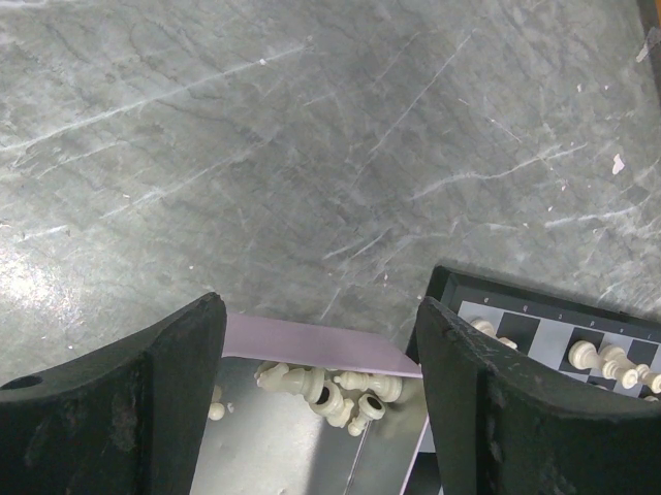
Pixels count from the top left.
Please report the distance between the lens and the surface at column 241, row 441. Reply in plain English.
The range from the camera to the surface at column 241, row 441 is 237 mm.

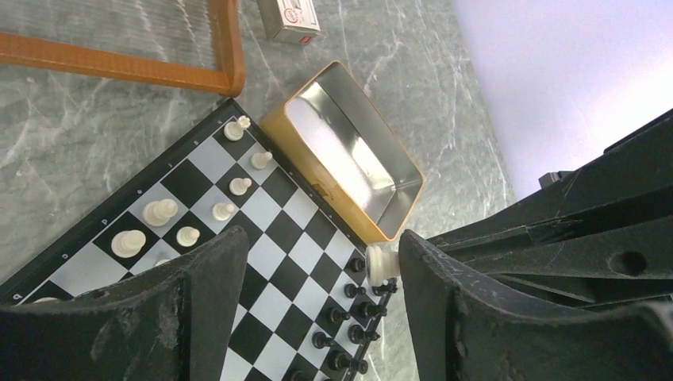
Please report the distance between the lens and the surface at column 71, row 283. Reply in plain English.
The range from the camera to the surface at column 71, row 283 is 225 mm.

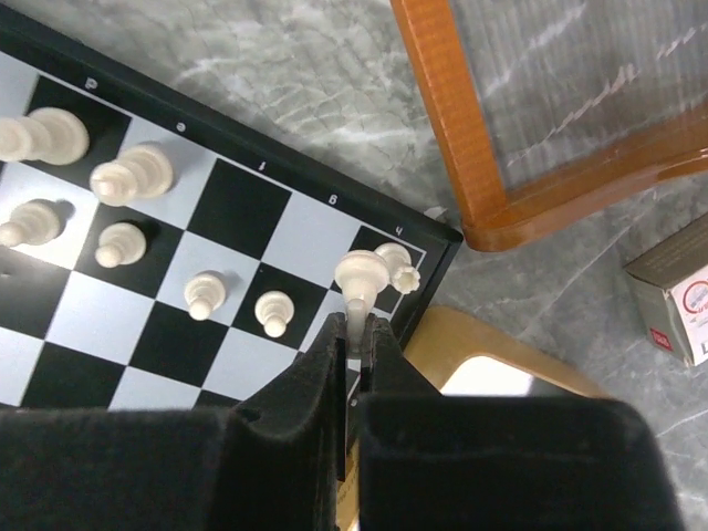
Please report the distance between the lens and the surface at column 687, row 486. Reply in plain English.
The range from the camera to the surface at column 687, row 486 is 316 mm.

